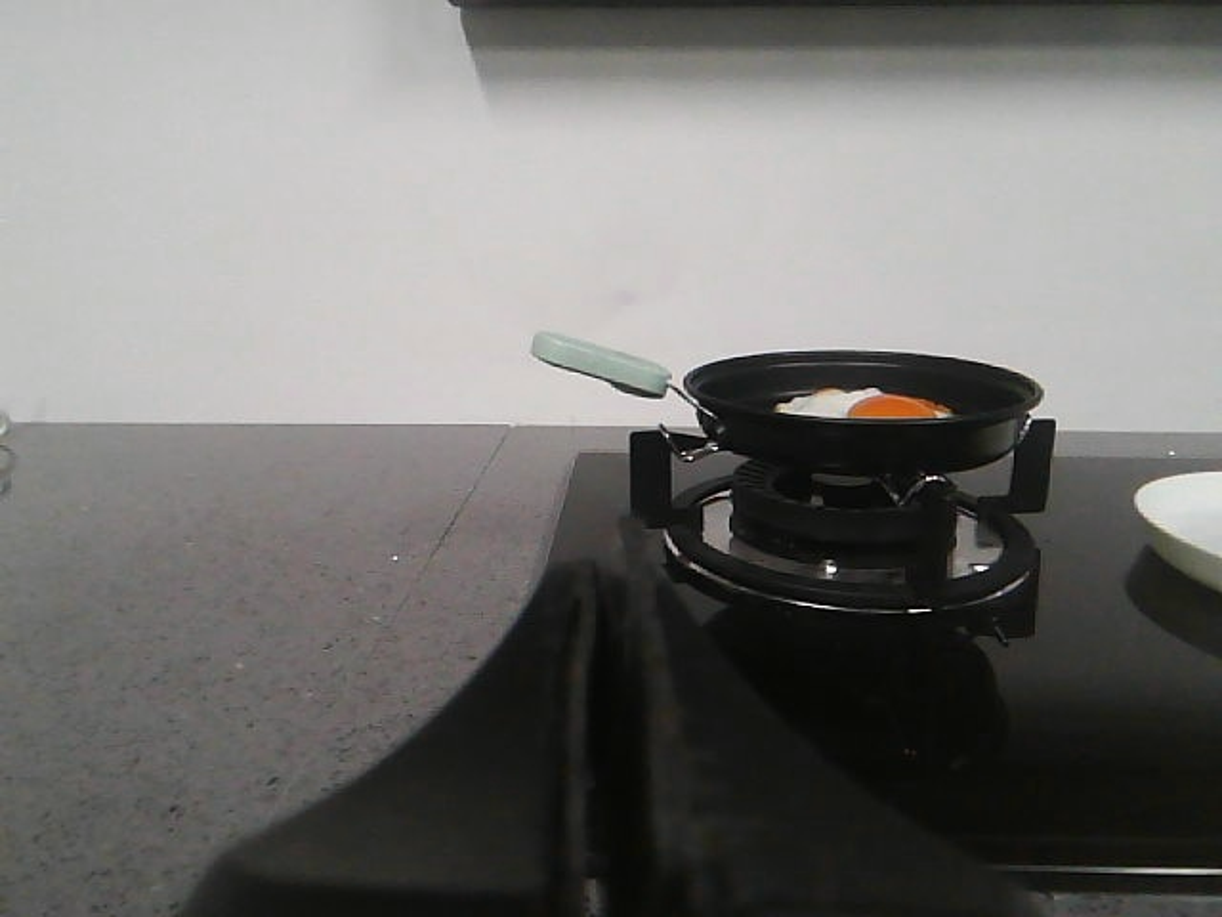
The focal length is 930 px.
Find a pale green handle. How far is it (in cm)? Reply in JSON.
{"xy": [638, 377], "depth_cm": 40.8}
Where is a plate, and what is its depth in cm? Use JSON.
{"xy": [1180, 507], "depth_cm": 49.0}
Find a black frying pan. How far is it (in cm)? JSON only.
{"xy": [739, 377], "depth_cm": 51.5}
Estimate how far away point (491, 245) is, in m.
0.730
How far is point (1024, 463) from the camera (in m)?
0.491
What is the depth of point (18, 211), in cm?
73.3
